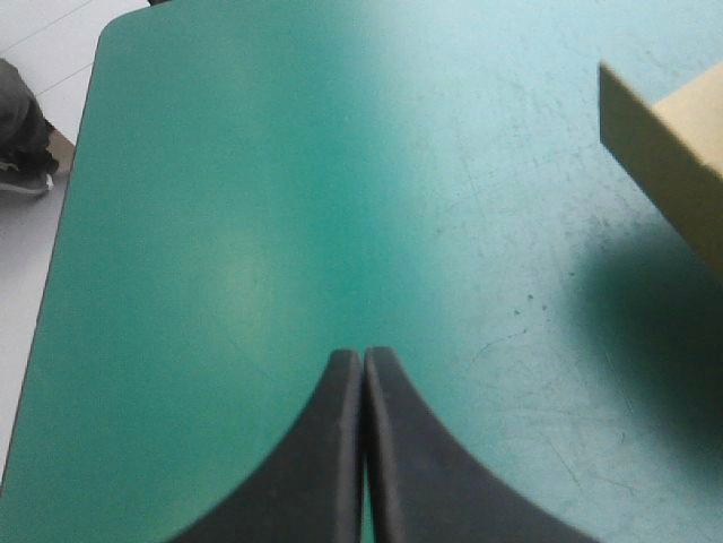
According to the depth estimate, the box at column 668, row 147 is 26.9 cm from the camera.
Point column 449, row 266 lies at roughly 38.6 cm from the camera.
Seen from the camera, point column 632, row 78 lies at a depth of 43.0 cm.
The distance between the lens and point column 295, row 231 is 43.3 cm.
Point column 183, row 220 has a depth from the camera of 46.7 cm.
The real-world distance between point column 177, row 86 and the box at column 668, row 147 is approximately 44.9 cm.
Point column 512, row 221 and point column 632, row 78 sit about 15.4 cm from each other.
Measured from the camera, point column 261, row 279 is 41.8 cm away.
